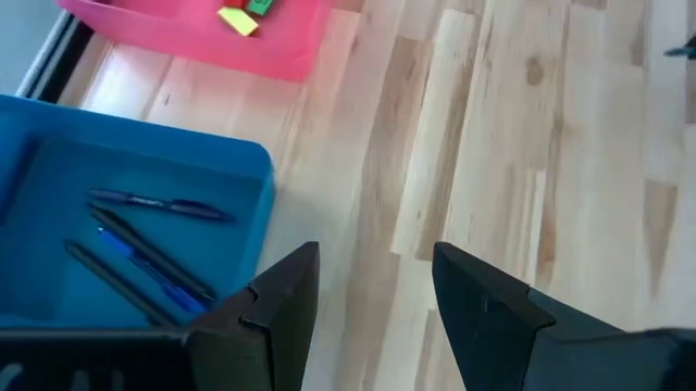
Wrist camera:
Query: Moving the yellow eraser away from the photo's centre by pushing: which side is the pusher on, left or right?
Result: right
Query: Of the gripper's right or left sides in the wrist camera view, which one has the yellow eraser?
Result: left
